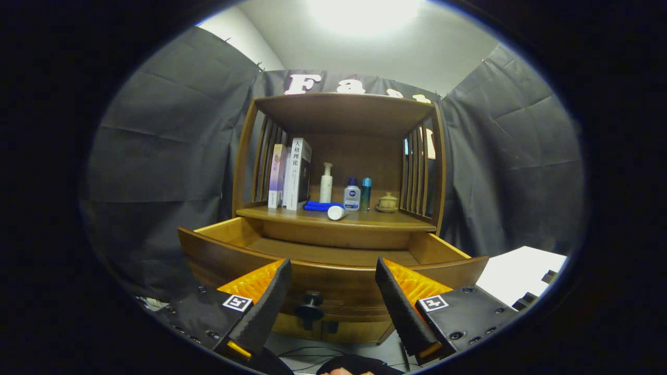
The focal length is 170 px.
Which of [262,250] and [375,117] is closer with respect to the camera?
[262,250]

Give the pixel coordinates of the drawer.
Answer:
(333, 281)

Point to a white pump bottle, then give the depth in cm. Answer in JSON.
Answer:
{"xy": [326, 183], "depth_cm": 62.4}

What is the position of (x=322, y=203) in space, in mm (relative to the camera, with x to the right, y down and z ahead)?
(-50, 36, 570)

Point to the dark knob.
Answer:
(311,308)

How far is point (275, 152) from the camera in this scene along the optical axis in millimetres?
518

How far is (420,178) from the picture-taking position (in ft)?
1.665

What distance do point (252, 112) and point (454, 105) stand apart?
1.699 metres

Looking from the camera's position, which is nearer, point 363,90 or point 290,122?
point 290,122

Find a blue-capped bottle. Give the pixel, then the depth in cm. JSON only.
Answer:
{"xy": [366, 194], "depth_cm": 62.7}

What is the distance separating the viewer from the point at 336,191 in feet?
2.387

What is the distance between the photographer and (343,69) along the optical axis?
1305 millimetres

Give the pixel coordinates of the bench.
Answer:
(396, 222)

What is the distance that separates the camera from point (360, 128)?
0.626m

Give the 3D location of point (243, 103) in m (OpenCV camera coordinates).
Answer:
(-0.704, -0.778, 0.958)

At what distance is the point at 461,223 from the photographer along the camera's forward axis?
0.883 meters

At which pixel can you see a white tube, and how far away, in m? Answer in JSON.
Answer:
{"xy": [337, 212], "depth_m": 0.410}

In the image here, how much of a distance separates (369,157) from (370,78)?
120.6cm

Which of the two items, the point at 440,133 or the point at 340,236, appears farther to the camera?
the point at 340,236

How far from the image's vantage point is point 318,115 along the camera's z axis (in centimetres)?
52.0

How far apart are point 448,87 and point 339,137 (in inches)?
72.25

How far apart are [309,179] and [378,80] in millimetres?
1364

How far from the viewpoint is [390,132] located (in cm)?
63.5
